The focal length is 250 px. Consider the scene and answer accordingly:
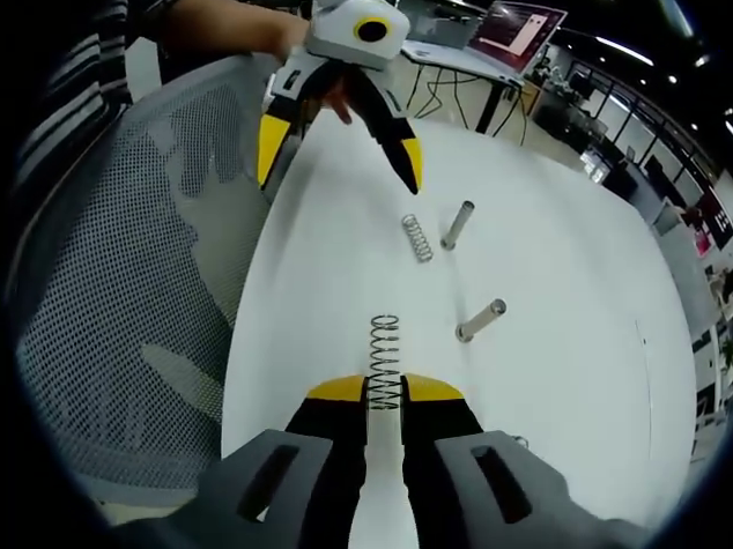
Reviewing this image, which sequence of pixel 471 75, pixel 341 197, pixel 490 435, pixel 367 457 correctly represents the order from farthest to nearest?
pixel 471 75 > pixel 341 197 > pixel 367 457 > pixel 490 435

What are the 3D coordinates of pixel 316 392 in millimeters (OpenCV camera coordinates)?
(-21, 48, 90)

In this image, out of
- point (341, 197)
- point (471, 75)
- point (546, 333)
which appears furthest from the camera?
point (471, 75)

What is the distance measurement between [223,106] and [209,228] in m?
0.145

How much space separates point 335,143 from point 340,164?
0.063 metres

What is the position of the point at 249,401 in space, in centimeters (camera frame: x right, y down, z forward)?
(-8.8, 9.4, 14.9)

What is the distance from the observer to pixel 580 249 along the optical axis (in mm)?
285

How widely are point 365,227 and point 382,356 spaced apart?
13.2cm

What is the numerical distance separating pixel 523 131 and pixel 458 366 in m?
4.202

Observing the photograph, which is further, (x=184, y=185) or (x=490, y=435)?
(x=184, y=185)

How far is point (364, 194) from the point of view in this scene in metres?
0.277

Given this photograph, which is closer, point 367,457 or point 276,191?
point 367,457

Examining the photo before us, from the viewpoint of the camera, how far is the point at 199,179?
0.634ft

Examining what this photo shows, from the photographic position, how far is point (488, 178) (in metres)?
0.336

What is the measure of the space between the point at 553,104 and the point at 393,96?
17.455 ft

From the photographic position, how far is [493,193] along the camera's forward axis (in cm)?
31.5

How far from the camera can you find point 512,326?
0.203 meters

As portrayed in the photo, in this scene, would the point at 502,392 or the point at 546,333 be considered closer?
the point at 502,392

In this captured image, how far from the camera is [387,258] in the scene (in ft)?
0.755

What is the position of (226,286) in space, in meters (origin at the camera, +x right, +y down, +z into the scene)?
(-0.143, 0.012, 0.220)

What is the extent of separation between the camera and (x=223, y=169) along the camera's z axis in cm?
22.0

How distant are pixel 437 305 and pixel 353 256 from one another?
8.9cm

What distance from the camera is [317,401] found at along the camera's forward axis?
0.083 metres
